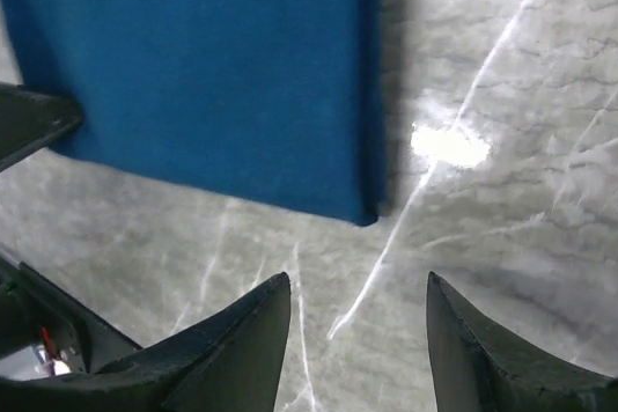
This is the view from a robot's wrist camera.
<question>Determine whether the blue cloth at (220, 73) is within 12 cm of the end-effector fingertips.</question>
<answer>yes</answer>
